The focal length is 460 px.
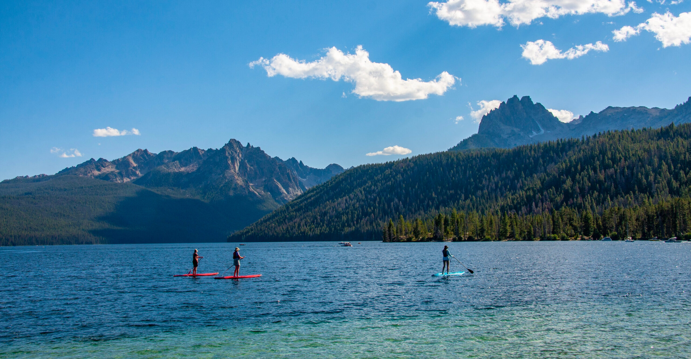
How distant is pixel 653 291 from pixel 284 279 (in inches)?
1818

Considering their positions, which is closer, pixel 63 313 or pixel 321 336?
pixel 321 336

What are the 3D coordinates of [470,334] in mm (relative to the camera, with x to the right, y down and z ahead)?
(8455, 10475, 31125)

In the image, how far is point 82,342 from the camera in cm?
3177

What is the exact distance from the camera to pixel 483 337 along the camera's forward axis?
30219 mm

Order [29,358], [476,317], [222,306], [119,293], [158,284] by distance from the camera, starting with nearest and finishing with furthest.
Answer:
[29,358], [476,317], [222,306], [119,293], [158,284]

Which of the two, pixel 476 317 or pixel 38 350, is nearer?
pixel 38 350

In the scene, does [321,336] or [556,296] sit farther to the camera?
[556,296]

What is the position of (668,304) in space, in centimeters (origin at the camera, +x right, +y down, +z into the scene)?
(2825, 1092, 4038)

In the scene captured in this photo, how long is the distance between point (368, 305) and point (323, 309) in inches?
177

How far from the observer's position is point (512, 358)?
25297mm

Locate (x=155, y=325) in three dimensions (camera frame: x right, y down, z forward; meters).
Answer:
(-15.11, 11.65, 36.72)

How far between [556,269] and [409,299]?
120 ft

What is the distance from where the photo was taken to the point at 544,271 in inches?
2734

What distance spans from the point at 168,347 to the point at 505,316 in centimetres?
2526

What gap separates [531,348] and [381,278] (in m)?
39.7

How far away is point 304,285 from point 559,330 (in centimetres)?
3570

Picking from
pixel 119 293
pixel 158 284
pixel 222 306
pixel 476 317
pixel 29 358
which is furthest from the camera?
pixel 158 284

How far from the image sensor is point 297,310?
137 ft

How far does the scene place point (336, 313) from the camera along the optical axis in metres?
39.9

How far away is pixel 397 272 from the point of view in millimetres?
74875

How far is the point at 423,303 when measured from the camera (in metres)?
44.0

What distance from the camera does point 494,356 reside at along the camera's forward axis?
25766 millimetres
